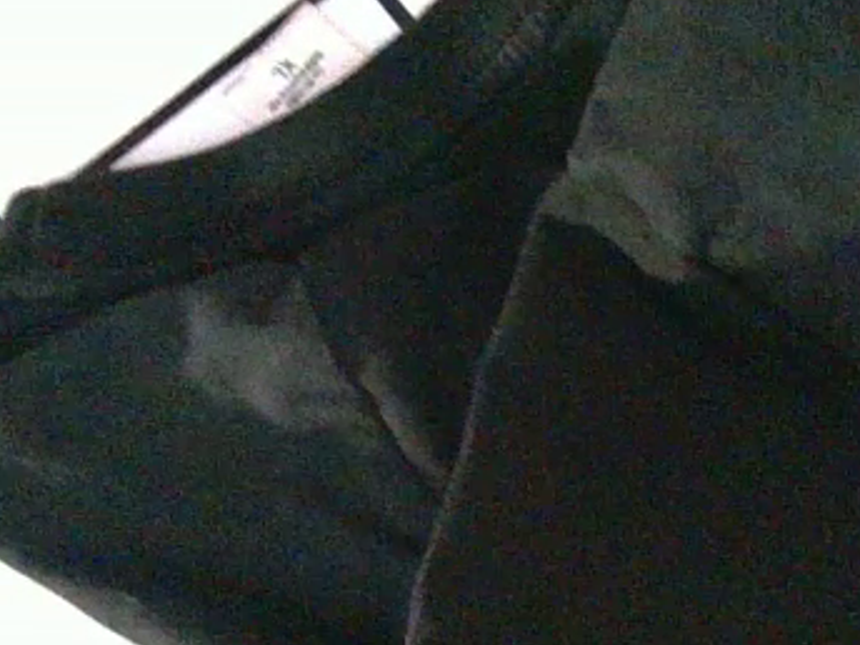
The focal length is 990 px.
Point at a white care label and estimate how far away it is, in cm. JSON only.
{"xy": [308, 56], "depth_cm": 22.2}
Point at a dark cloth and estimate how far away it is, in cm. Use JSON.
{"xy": [676, 373], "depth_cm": 19.3}
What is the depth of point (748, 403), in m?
0.194
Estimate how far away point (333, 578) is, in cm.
21.0
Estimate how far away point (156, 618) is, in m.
0.202
